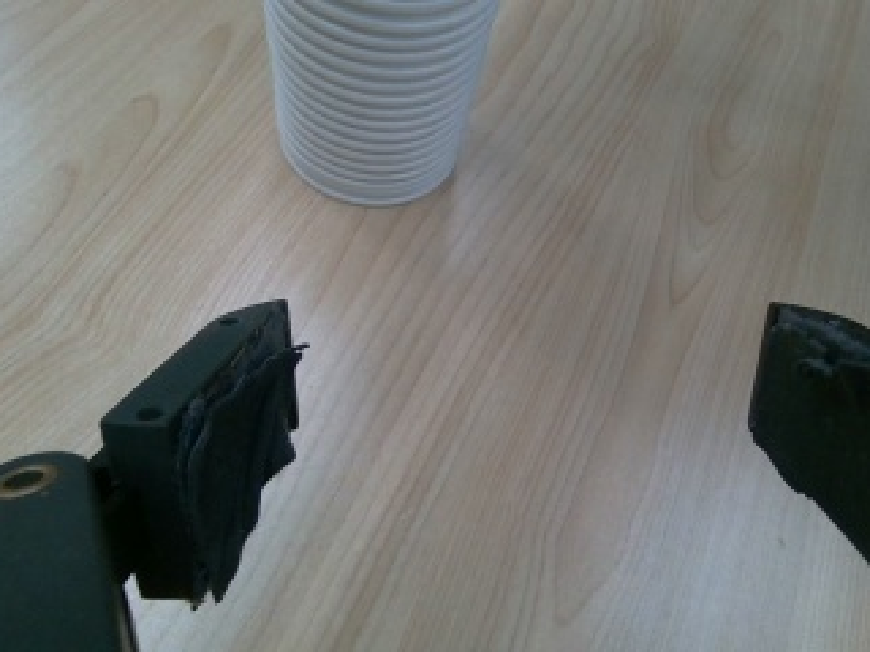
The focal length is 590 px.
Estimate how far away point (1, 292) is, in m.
0.189
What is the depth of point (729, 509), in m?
0.205
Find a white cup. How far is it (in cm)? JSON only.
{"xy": [379, 61], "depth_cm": 16.9}
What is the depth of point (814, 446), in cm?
7.3
